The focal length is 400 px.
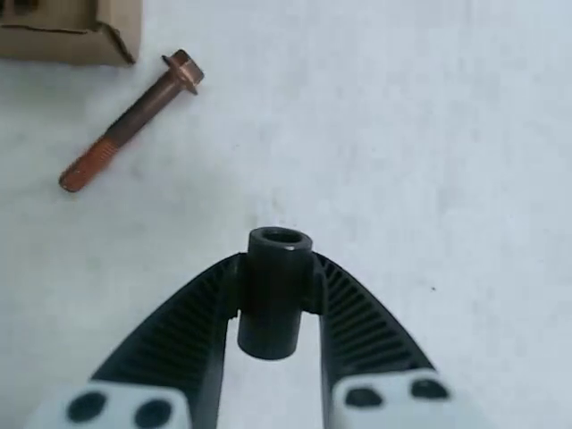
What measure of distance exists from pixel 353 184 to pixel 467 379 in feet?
0.343

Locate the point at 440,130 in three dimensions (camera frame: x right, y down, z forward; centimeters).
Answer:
(6.8, -3.9, 18.8)

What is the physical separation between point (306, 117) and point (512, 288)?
0.124m

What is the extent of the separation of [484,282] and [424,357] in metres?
0.115

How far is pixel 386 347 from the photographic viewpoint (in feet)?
0.301

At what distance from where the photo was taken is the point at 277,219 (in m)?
0.184

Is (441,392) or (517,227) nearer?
(441,392)

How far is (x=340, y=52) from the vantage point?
0.186m

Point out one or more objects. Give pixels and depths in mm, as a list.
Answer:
- sleeve (275, 296): 118 mm
- loose bolt (129, 121): 172 mm

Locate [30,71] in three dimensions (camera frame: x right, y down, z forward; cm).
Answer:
(-11.8, -6.4, 18.0)

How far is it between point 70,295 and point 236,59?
0.422ft

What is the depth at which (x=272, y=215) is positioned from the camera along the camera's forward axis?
7.23 inches

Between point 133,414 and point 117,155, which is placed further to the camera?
point 117,155

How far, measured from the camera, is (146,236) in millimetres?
180

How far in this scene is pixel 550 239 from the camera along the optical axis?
0.622ft

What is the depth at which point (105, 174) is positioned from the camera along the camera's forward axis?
0.180 metres

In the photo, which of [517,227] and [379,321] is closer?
[379,321]

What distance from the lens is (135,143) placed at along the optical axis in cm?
18.1
